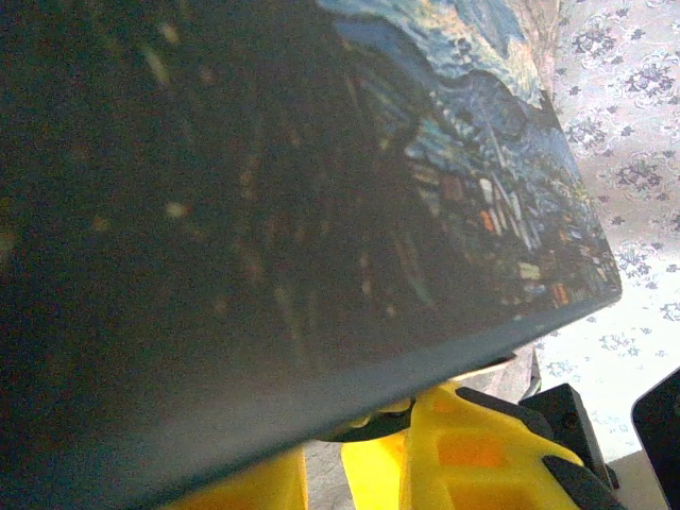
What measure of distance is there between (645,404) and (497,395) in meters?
0.39

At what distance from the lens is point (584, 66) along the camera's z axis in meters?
0.55

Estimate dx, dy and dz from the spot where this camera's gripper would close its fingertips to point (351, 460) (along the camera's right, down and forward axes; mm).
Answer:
(0, 27, 32)

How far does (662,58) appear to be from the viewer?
50.3 cm

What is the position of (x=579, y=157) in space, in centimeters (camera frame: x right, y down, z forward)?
(32.5, -13.6, 57.3)

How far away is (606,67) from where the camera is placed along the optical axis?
0.54 m

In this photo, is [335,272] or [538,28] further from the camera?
[538,28]

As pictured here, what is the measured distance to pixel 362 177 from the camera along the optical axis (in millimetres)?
65

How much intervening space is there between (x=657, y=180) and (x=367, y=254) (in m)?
0.61

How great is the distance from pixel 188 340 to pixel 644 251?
64.8 cm

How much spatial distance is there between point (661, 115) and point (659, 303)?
24.0cm

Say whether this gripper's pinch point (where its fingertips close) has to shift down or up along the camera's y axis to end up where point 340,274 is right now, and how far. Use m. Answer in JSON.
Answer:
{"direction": "up", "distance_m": 0.032}

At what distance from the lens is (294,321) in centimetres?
5.1

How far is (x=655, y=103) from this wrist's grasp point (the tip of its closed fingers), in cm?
61.3

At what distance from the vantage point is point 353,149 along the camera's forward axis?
6.5 centimetres

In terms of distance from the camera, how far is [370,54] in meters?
0.07

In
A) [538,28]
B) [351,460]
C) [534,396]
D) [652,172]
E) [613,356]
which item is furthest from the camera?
[613,356]

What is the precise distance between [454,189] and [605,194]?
58.6cm

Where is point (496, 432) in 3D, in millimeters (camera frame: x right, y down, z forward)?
(25, 30, 69)

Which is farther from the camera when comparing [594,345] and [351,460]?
[594,345]

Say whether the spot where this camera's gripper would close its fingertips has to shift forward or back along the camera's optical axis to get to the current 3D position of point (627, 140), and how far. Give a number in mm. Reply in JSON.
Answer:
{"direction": "forward", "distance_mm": 443}

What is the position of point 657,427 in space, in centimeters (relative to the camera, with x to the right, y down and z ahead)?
(10.0, 5.5, 13.2)

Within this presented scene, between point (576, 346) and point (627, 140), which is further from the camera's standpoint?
point (576, 346)

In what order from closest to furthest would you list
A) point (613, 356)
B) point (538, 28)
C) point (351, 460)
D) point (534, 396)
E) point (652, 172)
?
point (351, 460) < point (534, 396) < point (538, 28) < point (652, 172) < point (613, 356)

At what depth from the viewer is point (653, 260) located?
1.768ft

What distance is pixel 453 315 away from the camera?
71 mm
